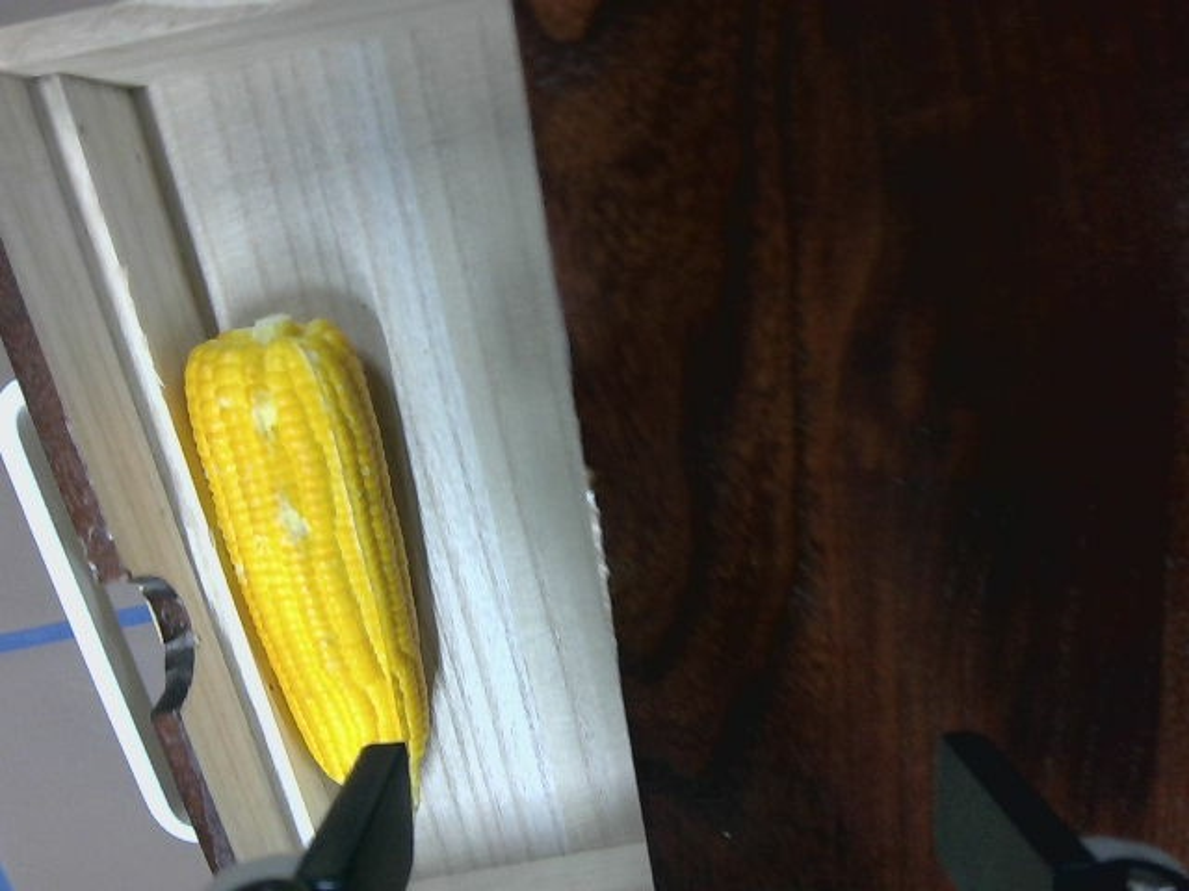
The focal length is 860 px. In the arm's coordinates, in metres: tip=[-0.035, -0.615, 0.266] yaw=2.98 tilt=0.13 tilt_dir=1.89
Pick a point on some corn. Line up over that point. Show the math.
Corn: at (287, 435)
Spot straight below the gripper: (634, 616)
Gap right in the picture ≈ -0.101 m
Gap up in the picture ≈ 0.039 m
Picture right, in the arm's axes = (cos(yaw), sin(yaw)) = (cos(2.98), sin(2.98)) = (-0.987, 0.161)
Picture up, in the arm's axes = (-sin(yaw), cos(yaw)) = (-0.161, -0.987)
Move = gap right × picture right + gap up × picture up = -0.101 × (-0.987, 0.161) + 0.039 × (-0.161, -0.987) = (0.093, -0.055) m
Target = tip + move = (-0.035, -0.615) + (0.093, -0.055) = (0.058, -0.670) m
Distance to move = √(0.093² + (-0.055)²) = 0.108 m
Already lined up (within 0.02 m)? 0.108 ≥ 0.02, so no
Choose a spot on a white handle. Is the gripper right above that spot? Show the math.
White handle: at (121, 691)
Spot straight below the gripper: (634, 616)
Gap right in the picture ≈ -0.166 m
Gap up in the picture ≈ -0.047 m
Picture right, in the arm's axes = (cos(yaw), sin(yaw)) = (cos(2.98), sin(2.98)) = (-0.987, 0.161)
Picture up, in the arm's axes = (-sin(yaw), cos(yaw)) = (-0.161, -0.987)
Move = gap right × picture right + gap up × picture up = -0.166 × (-0.987, 0.161) + (-0.047) × (-0.161, -0.987) = (0.171, 0.020) m
Target = tip + move = (-0.035, -0.615) + (0.171, 0.020) = (0.136, -0.595) m
Distance to move = √(0.171² + 0.020²) = 0.172 m
Lined up (within 0.02 m)? 0.172 ≥ 0.02, so no
